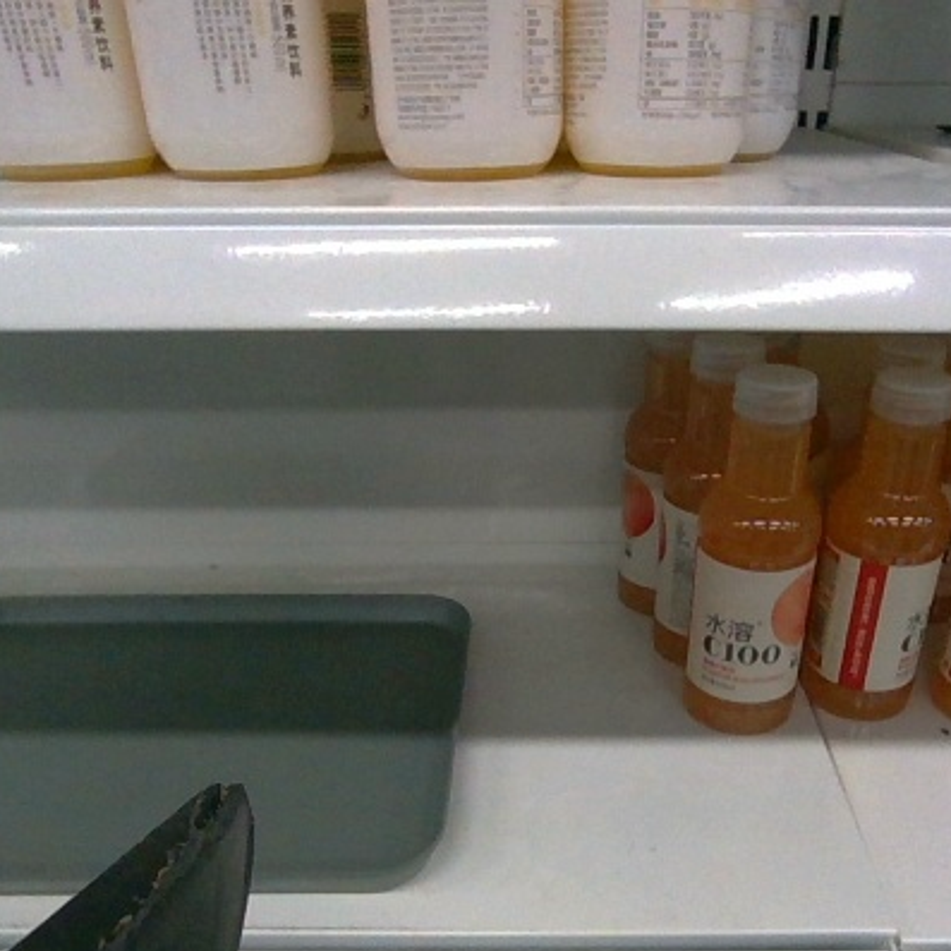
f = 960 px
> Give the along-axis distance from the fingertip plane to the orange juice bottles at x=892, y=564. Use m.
Close to 0.355 m.
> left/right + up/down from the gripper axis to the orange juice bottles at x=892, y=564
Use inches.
It's 6.3 in to the right and 6.4 in down.
